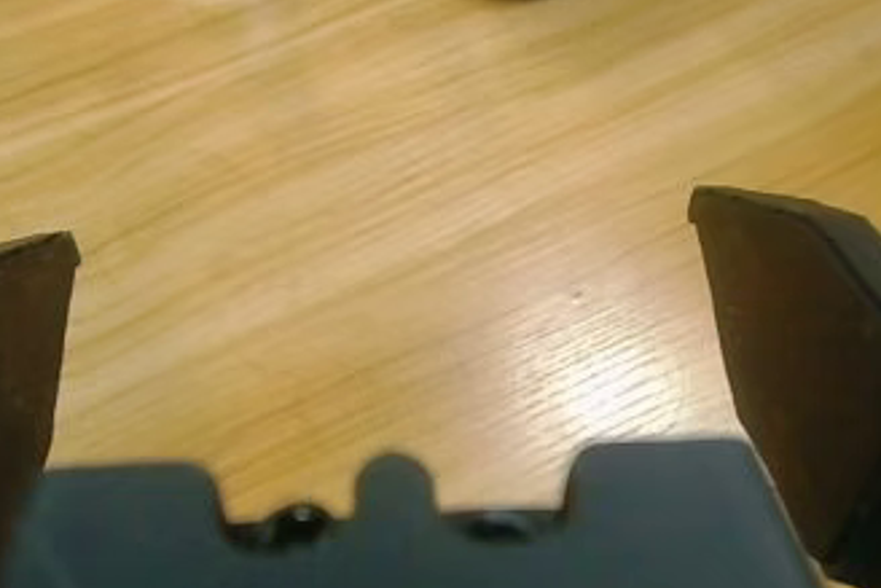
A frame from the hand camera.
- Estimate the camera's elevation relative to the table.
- Around 27.5 cm
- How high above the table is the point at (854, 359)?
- Around 20.0 cm
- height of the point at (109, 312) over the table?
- Around 0.0 cm
